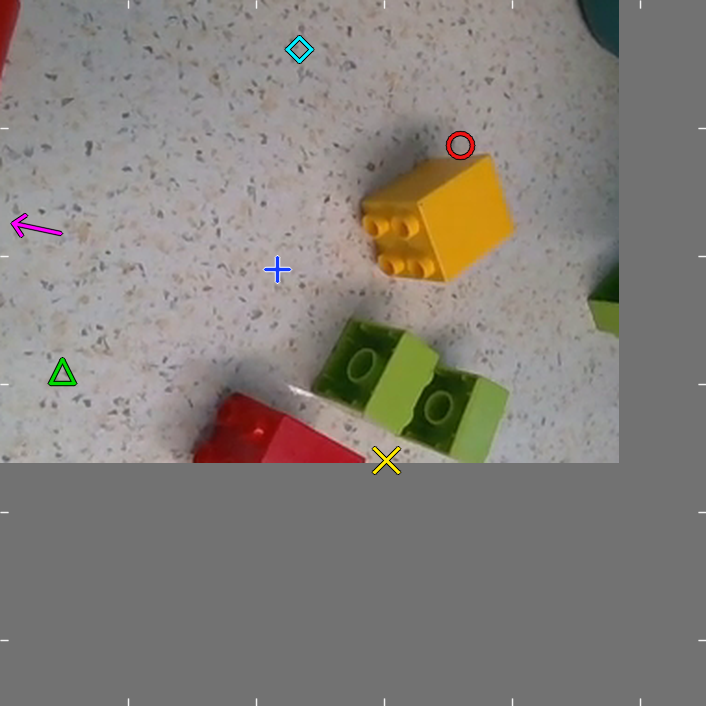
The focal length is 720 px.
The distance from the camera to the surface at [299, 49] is 250 millimeters.
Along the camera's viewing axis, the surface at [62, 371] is 208 millimeters out.
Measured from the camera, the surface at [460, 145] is 293 millimeters away.
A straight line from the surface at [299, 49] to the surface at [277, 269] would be 75 millimeters long.
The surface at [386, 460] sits 278 millimeters from the camera.
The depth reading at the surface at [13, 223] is 200 millimeters.
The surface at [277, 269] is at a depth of 248 millimeters.
